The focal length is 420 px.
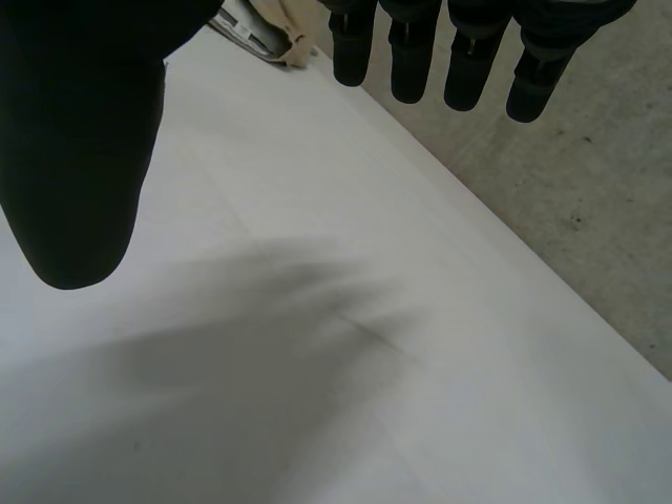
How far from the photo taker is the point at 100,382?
135 millimetres

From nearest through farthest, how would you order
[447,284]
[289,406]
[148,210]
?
[289,406], [148,210], [447,284]

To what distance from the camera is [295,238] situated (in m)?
0.263

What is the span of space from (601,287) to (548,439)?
42.5cm

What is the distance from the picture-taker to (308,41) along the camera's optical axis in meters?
0.634

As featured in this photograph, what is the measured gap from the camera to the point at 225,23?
0.516 metres

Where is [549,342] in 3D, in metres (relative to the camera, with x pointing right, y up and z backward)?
(0.202, -0.088, -0.382)

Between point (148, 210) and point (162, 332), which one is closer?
point (162, 332)

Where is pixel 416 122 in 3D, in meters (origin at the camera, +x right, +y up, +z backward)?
(0.155, 0.234, -0.765)

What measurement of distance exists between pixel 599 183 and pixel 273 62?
48.8 centimetres

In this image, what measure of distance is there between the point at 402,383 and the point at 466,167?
569mm

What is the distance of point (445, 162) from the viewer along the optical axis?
2.406ft

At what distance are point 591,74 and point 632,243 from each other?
248 mm

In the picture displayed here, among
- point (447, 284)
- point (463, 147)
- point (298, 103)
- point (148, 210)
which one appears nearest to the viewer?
point (148, 210)

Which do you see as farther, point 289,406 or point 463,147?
point 463,147

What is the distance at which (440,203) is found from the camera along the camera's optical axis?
51.9cm

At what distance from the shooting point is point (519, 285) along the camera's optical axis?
0.462m

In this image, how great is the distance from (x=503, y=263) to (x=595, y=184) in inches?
9.17

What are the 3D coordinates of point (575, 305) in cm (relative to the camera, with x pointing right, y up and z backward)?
(32.9, -7.6, -55.5)

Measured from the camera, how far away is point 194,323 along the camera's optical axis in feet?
0.566

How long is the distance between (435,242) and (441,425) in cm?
21.5

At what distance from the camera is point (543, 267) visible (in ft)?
1.992
